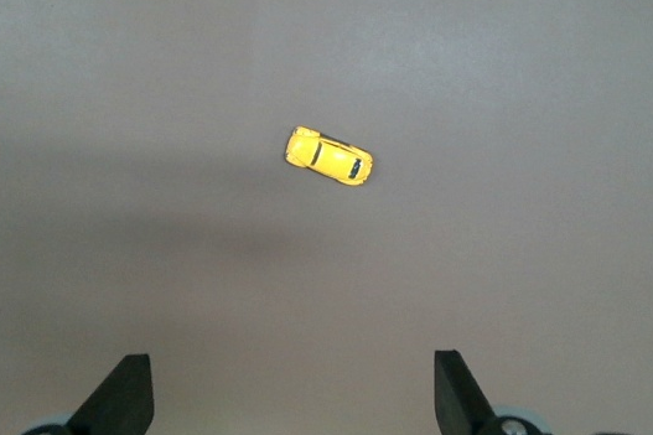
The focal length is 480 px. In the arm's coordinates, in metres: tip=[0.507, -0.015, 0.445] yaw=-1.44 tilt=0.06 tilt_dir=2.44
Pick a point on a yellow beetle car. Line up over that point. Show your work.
Yellow beetle car: at (332, 158)
Going straight down, the gripper lands at: (330, 178)
Gap right in the image ≈ 0.003 m
Gap up in the image ≈ 0.026 m
Image right, in the arm's axes = (cos(yaw), sin(yaw)) = (cos(-1.44), sin(-1.44)) = (0.130, -0.991)
Image up, in the arm's axes = (-sin(yaw), cos(yaw)) = (0.991, 0.130)
Move = gap right * image right + gap up * image up = 0.003 * (0.130, -0.991) + 0.026 * (0.991, 0.130) = (0.026, 0.000) m
Target = tip + move = (0.507, -0.015) + (0.026, 0.000) = (0.533, -0.015) m
Distance to move = sqrt(0.026^2 + 0.000^2) = 0.026 m
Lined up already (within 0.02 m)? 0.026 >= 0.02, so no
